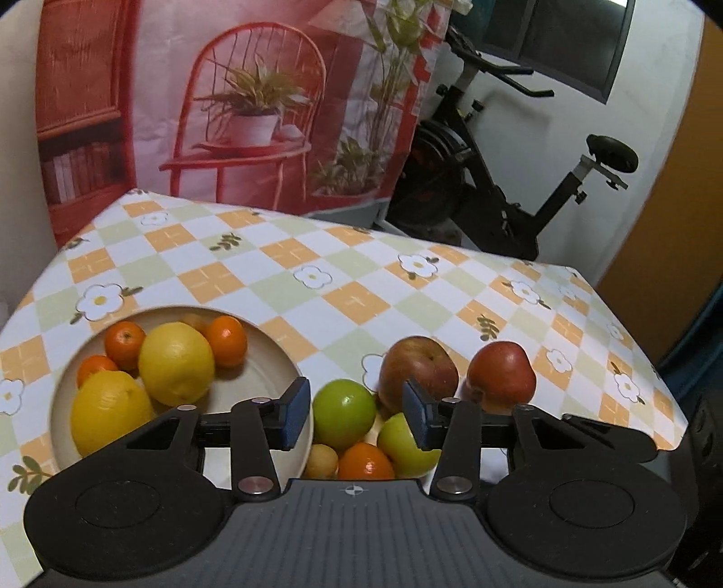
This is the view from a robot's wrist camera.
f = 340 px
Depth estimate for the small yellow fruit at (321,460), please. 0.200 m.
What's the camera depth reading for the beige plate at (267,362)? 0.262 m.
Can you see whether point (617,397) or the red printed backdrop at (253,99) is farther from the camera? The red printed backdrop at (253,99).
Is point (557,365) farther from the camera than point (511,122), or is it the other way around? Point (511,122).
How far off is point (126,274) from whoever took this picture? 0.310 m.
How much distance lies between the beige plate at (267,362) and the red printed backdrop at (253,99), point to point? 0.718 m.
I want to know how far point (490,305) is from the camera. 0.424 m.
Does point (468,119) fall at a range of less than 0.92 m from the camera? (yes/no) No.
